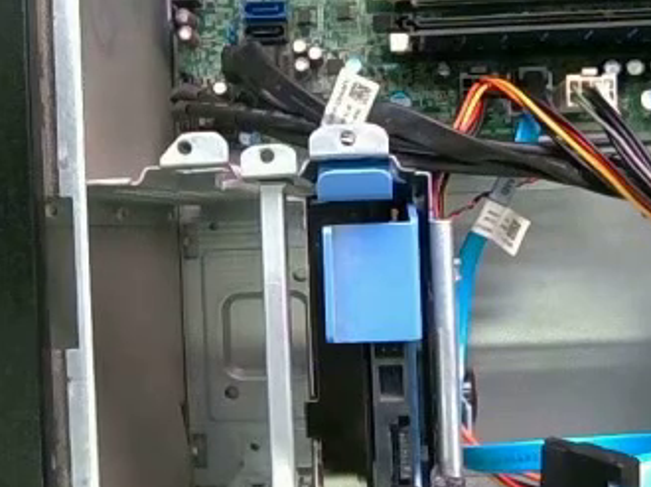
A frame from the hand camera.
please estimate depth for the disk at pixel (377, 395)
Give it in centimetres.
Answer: 17.7 centimetres.
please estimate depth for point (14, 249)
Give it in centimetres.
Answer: 16.1 centimetres.
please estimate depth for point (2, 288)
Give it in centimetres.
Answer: 16.1 centimetres.
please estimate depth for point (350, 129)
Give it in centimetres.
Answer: 17.0 centimetres.
